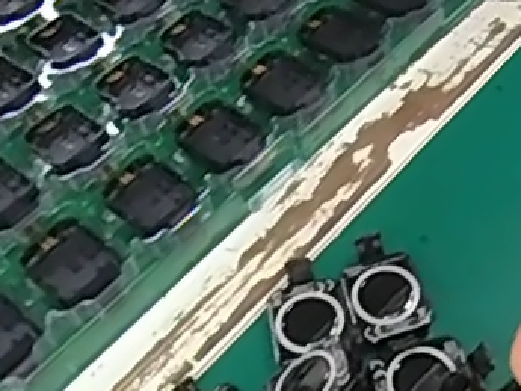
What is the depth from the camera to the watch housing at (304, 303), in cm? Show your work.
Edge pixels: (299, 257), (299, 355)
Physical span across the view ~ 4.2 cm
Span in the image = 355 - 257 = 98 px
Focal length ~ 850 px
Distance = focal length * physical span / span in the image = 850 * 4.2 / 98 = 36.4 cm
